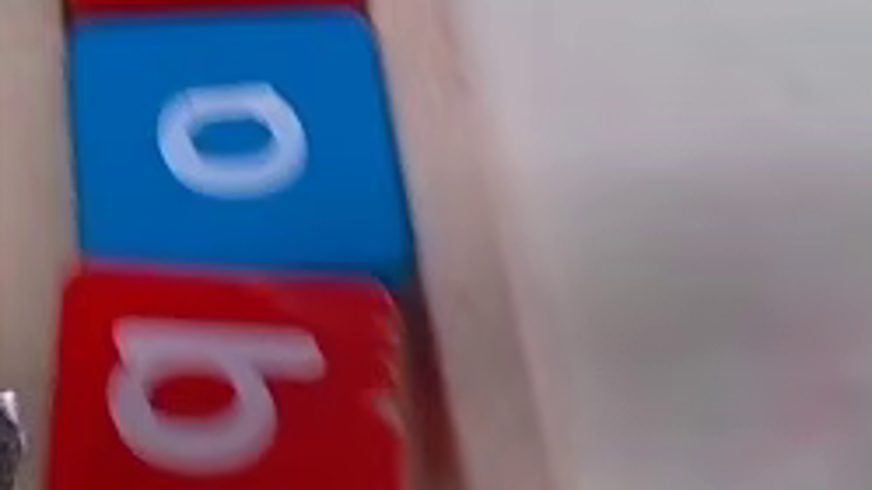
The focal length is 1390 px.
**Is the small blue square small enough across to fit a 0.02 m opening? (Y/N)**
N

**Please determine how far apart the red letter block at (225, 425) and the small blue square at (236, 134) are. Measure in m. Round it. Leave out the unit.**
0.03

